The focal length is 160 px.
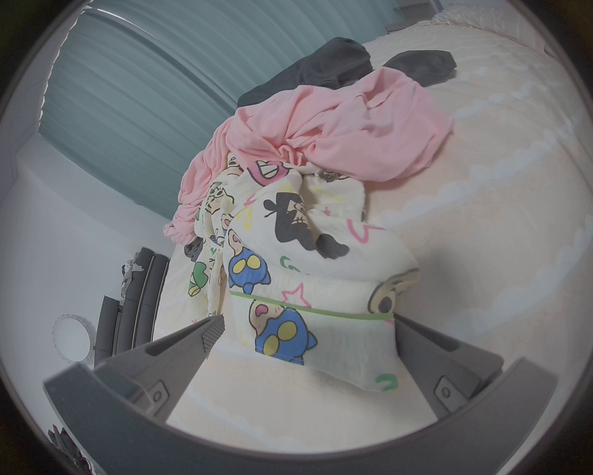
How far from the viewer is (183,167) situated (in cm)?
128.3

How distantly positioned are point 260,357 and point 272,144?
17.4cm

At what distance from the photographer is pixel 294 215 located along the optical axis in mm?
89

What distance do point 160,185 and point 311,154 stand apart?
6.510 feet

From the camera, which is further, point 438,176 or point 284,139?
point 284,139

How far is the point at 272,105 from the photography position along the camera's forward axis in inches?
4.58

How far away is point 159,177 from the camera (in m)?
1.275

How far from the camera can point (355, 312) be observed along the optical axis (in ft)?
0.255

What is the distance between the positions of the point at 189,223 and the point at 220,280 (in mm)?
118

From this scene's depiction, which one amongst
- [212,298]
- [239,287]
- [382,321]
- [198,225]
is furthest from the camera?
[198,225]

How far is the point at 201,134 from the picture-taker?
108.3cm

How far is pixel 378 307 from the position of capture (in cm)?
7.3

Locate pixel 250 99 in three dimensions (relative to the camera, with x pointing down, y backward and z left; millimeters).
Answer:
(-206, -187, 69)

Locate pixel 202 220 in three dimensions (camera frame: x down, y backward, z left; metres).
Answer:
(-0.020, -0.178, 0.114)

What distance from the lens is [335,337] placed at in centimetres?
8.0

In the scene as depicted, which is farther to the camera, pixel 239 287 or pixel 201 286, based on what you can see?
pixel 201 286

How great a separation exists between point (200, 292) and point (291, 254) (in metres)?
0.162

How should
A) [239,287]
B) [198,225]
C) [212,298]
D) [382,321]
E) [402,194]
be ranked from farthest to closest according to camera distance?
[198,225] → [212,298] → [239,287] → [402,194] → [382,321]

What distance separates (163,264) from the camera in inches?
57.73

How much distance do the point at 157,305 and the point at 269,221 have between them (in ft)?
6.097

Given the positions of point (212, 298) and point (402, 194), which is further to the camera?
point (212, 298)

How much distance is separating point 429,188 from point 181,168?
1831mm

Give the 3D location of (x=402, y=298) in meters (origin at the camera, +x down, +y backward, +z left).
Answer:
(0.031, -0.070, -0.055)
